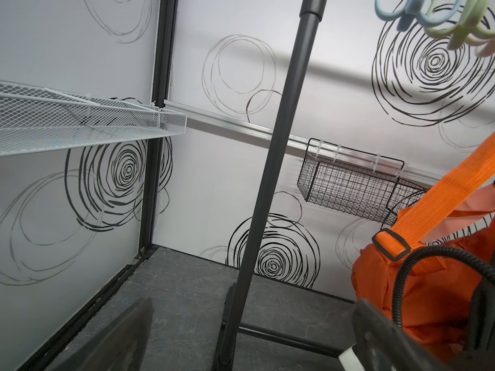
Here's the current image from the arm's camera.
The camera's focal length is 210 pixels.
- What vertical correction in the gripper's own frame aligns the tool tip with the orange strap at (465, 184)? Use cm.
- Move 2.2 cm down.
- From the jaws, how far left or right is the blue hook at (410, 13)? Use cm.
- 17.0 cm right, more or less.
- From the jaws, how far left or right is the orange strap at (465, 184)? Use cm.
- 25.9 cm right, more or less.
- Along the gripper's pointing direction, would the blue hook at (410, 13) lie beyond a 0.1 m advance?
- Yes
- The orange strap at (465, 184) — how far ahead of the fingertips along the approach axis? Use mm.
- 163 mm ahead.
